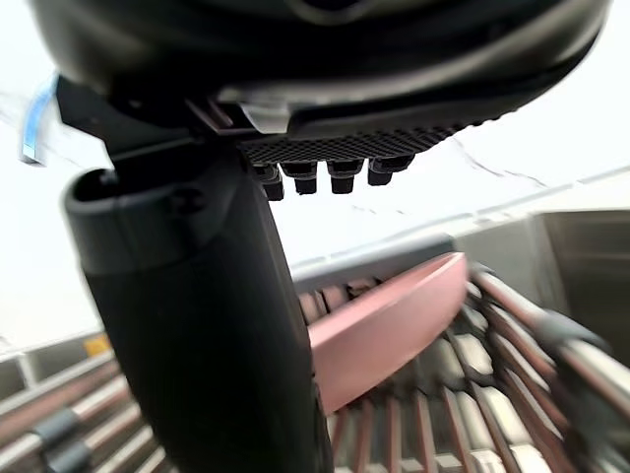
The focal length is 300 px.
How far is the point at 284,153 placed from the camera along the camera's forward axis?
81 mm

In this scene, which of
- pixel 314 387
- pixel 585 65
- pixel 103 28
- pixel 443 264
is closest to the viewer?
pixel 103 28

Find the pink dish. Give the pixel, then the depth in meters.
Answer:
(394, 325), 0.135 meters

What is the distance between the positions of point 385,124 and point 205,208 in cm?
4.0

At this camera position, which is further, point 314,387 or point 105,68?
point 314,387

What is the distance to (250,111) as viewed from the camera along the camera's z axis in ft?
0.18

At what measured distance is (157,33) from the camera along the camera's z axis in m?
0.04

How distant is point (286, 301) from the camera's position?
0.218 feet

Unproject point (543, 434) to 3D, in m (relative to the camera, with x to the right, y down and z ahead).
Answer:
(0.080, 0.069, 0.107)

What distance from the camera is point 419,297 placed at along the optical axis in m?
0.14

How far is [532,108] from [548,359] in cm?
39.7

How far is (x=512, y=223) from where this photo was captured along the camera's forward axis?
0.24m

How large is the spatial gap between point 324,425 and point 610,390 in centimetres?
7.8

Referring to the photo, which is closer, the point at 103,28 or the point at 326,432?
the point at 103,28

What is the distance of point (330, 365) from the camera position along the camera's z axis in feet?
0.43

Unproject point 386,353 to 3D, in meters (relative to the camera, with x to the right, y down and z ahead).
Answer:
(0.030, 0.050, 0.135)

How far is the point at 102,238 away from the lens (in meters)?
0.05

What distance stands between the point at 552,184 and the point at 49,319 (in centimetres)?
85.8
